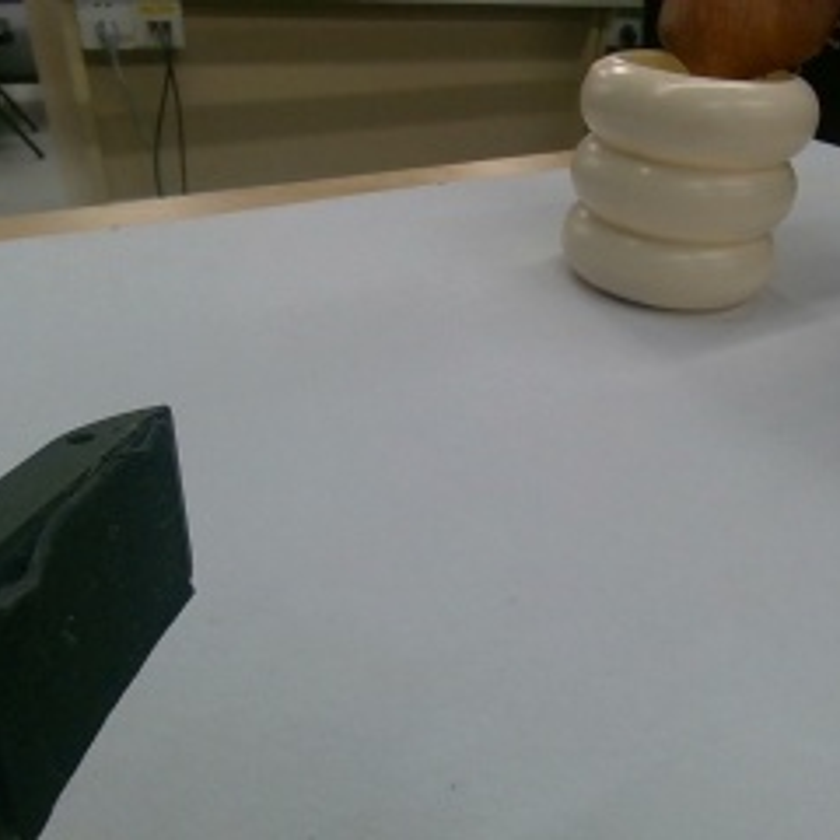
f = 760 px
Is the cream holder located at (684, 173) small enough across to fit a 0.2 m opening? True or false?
true
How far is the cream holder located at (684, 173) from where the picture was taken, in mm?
319 mm
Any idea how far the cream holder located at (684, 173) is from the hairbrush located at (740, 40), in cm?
6.6 cm
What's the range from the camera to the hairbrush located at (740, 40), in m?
0.327 m
